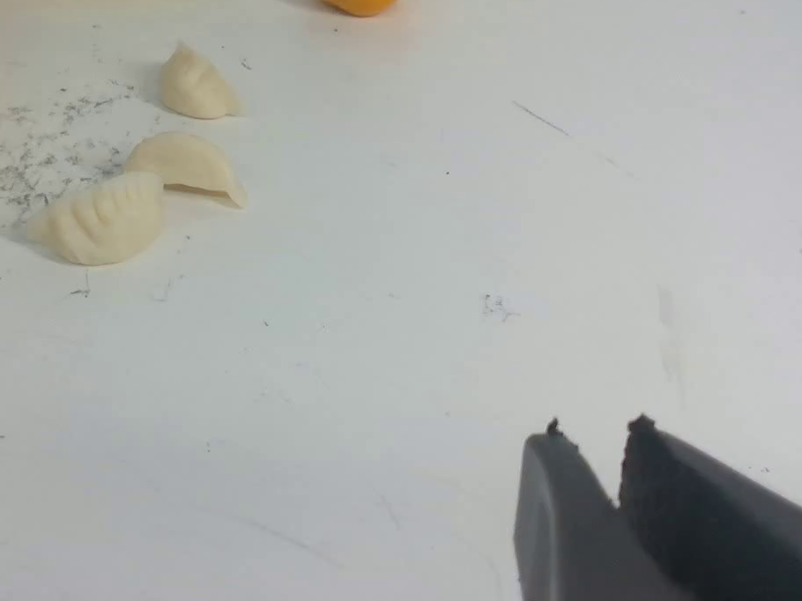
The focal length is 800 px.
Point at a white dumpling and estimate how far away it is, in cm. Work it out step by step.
Pixel: (100, 225)
Endpoints: (44, 244), (162, 203)
Apparent size = √((162 − 44)² + (244 − 203)²) = 125 px
Physical size ≈ 5.0 cm
Depth = focal length × physical size ÷ apparent size = 800 × 5.0 ÷ 125 = 32.0 cm
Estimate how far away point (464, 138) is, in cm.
40.0
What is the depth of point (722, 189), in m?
0.372
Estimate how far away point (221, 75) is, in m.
0.441
